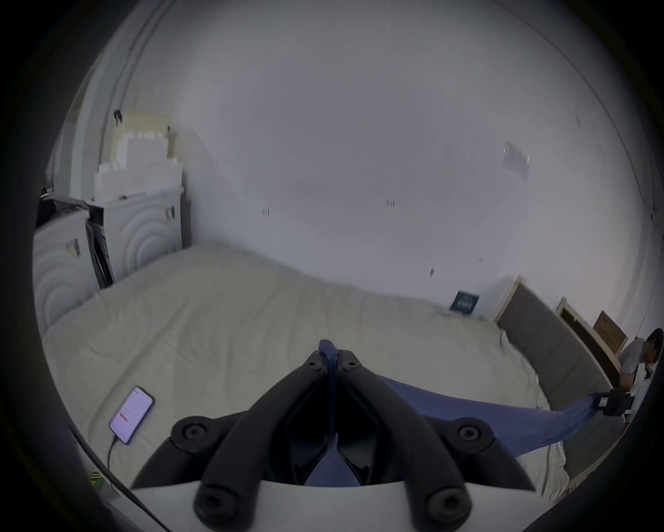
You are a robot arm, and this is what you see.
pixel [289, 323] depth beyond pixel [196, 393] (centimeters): 33.3
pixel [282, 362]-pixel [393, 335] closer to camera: pixel [282, 362]
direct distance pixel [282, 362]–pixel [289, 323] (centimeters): 17.6
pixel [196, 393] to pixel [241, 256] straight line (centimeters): 81.2
